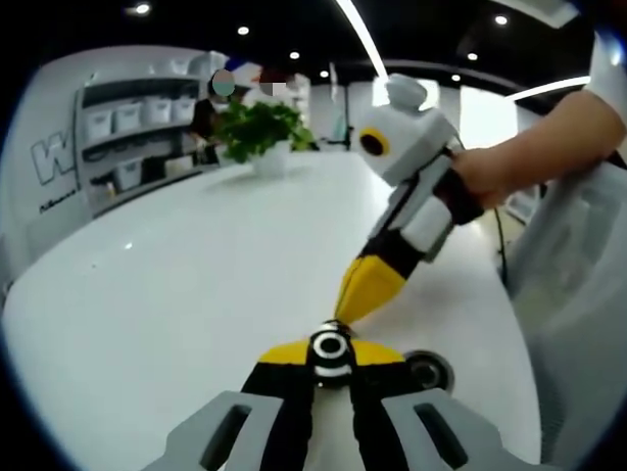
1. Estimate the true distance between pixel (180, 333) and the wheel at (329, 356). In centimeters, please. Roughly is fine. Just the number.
13
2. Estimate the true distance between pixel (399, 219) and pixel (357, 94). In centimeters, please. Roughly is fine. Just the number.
558
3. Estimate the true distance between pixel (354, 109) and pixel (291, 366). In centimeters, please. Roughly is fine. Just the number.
557
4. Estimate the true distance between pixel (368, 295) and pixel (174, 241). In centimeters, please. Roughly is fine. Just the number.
32
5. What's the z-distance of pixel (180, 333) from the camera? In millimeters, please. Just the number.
145
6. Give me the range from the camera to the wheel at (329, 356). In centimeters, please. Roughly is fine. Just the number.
11
